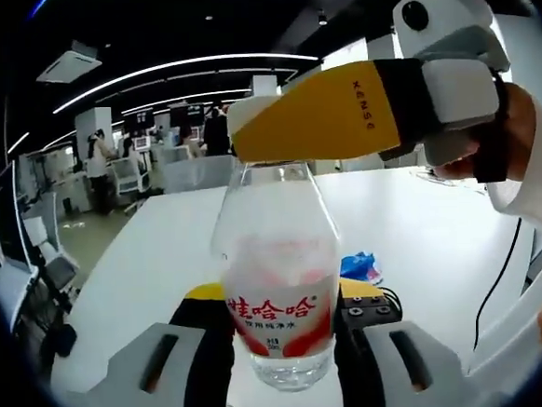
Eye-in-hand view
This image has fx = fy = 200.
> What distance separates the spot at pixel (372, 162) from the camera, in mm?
About 1437 millimeters
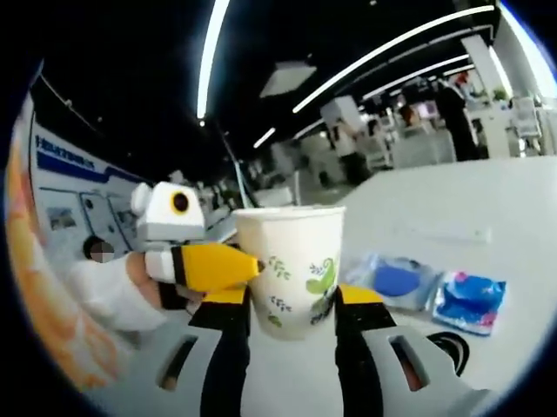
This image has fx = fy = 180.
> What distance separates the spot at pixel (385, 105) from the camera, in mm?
About 2851 millimeters
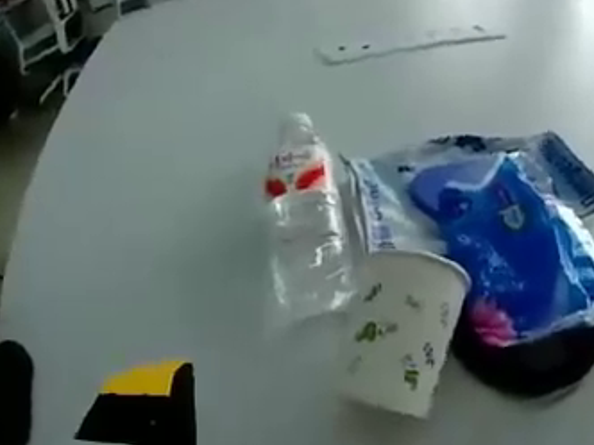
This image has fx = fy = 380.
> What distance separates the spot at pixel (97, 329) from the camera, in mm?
About 276 millimeters
